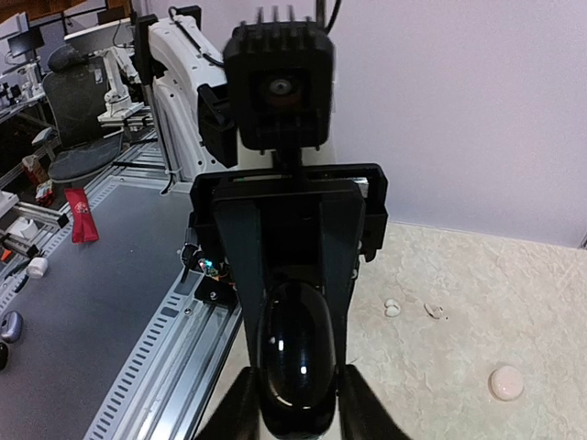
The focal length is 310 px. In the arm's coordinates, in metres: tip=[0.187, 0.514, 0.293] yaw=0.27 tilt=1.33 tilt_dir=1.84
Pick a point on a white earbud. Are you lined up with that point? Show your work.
White earbud: at (393, 309)
Spot straight below the gripper: (298, 379)
Error right in the image: about 0.135 m
Error up in the image: about 0.210 m
Image right, in the arm's axes = (cos(yaw), sin(yaw)) = (cos(0.27), sin(0.27)) = (0.964, 0.267)
Image up, in the arm's axes = (-sin(yaw), cos(yaw)) = (-0.267, 0.964)
Move = error right * image right + error up * image up = 0.135 * (0.964, 0.267) + 0.210 * (-0.267, 0.964) = (0.074, 0.238) m
Target = tip + move = (0.187, 0.514) + (0.074, 0.238) = (0.261, 0.752) m
Distance to move = sqrt(0.074^2 + 0.238^2) = 0.249 m
Lined up (within 0.02 m)? 0.249 >= 0.02, so no
